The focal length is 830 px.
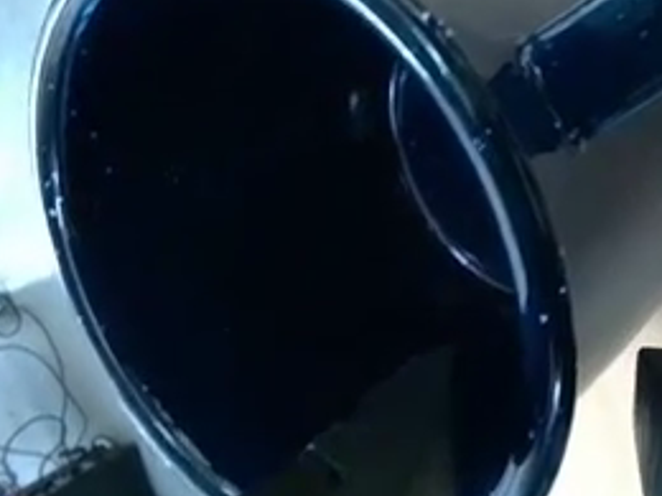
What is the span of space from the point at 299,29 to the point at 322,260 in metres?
0.044

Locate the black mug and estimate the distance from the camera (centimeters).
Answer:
(324, 164), 15.8 centimeters

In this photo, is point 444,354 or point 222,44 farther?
point 222,44

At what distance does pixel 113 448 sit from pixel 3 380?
1.599 feet

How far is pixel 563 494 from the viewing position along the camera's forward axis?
197 millimetres

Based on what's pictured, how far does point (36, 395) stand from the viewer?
2853mm

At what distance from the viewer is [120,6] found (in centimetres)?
11.9

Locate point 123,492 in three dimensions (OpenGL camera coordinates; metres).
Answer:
(-0.603, -0.732, -2.618)

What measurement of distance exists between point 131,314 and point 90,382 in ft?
8.689

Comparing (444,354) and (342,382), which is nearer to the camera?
(444,354)

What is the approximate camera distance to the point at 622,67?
88 mm

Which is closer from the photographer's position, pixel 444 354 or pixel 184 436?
pixel 444 354

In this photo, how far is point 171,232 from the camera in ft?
0.498

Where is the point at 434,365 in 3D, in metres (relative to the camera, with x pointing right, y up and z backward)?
(0.012, -0.014, -0.096)

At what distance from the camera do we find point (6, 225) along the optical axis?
2.688 m

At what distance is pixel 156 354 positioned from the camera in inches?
5.84

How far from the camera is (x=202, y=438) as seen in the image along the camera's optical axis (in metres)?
0.143
